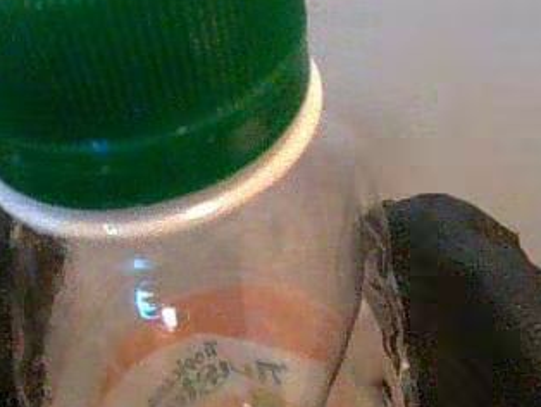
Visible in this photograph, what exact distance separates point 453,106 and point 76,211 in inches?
14.30

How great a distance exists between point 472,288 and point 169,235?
0.105 ft

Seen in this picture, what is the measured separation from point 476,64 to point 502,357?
333mm

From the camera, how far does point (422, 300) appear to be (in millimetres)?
83

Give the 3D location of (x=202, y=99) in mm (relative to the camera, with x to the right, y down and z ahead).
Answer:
(-6, -9, 57)

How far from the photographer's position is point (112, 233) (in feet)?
0.201

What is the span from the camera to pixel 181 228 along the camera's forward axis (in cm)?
6.1

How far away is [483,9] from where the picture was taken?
360 millimetres

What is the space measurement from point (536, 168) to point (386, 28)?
119 millimetres

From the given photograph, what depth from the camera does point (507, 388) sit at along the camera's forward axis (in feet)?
0.236

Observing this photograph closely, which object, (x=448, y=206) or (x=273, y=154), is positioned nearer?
(x=273, y=154)

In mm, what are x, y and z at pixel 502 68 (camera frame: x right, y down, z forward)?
(118, -71, 380)

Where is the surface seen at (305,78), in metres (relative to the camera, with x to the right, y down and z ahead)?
(0.003, -0.012, 0.065)

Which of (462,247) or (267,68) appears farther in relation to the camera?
(462,247)

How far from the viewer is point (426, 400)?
0.086 m

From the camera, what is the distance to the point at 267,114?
0.201 feet

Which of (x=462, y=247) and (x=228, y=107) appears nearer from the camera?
(x=228, y=107)

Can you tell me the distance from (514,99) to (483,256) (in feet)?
1.101

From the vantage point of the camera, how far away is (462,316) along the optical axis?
77 mm

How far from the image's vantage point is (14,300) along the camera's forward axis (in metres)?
0.072

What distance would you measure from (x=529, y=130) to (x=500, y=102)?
2.4 cm
